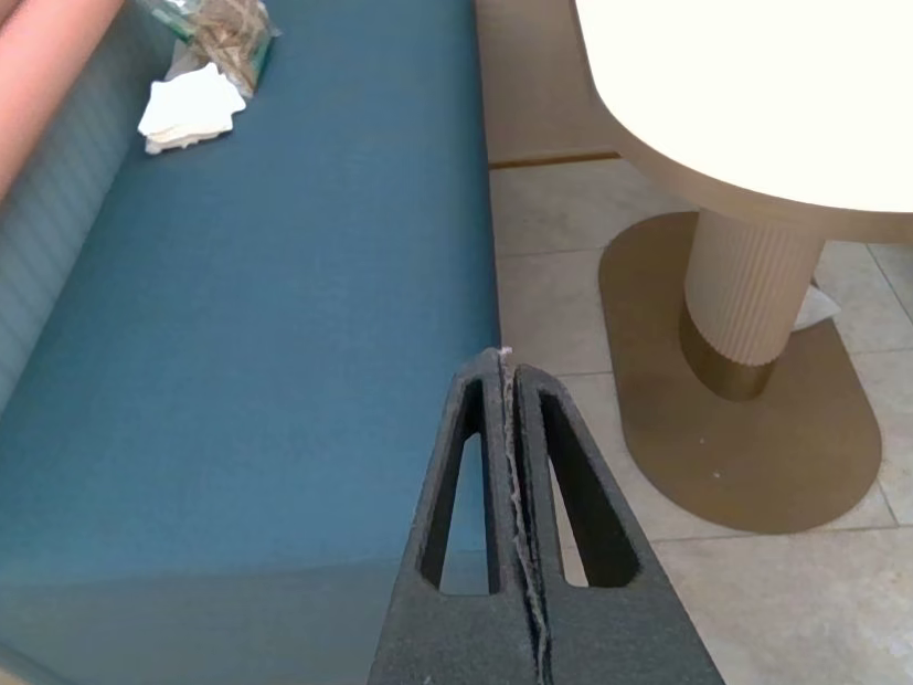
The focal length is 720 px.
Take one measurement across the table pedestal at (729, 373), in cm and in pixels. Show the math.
True size ~ 41.2 cm
Endpoints: (620, 406), (840, 340)
Apparent size = sqrt((840 - 620)**2 + (406 - 340)**2) = 230 px
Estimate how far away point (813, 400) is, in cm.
117.9
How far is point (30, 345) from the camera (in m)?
0.757
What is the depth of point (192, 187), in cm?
91.1
